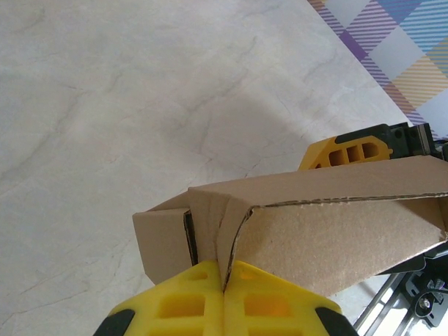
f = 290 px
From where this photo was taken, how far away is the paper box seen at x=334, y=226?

About 13.6 centimeters

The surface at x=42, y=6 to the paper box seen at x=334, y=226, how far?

About 48.1 centimeters

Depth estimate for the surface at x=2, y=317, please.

About 24.5 centimeters

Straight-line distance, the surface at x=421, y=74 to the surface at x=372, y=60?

About 11.6 centimeters

